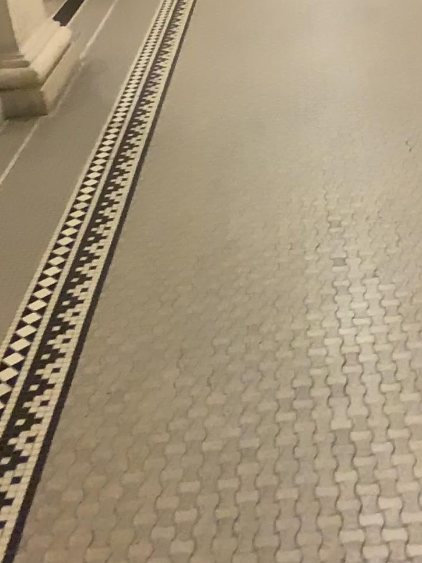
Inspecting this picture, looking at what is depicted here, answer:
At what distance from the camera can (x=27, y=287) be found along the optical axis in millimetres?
2702

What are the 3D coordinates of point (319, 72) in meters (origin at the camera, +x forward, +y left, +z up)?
(4.04, -0.48, 0.92)

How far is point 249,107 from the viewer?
3.74 metres

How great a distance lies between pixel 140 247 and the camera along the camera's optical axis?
111 inches

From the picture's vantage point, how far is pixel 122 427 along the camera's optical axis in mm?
2106

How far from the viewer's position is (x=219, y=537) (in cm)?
178

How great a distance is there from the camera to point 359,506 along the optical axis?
1793mm

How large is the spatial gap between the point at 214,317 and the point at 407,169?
1.02 meters

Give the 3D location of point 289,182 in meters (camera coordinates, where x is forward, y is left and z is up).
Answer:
(3.08, -0.26, 0.33)

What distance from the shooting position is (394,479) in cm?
184

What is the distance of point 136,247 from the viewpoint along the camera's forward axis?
2.81 metres

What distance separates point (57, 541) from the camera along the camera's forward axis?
6.01ft

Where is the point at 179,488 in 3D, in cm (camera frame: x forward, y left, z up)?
(191, 6, -42)

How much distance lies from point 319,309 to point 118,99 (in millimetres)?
1959
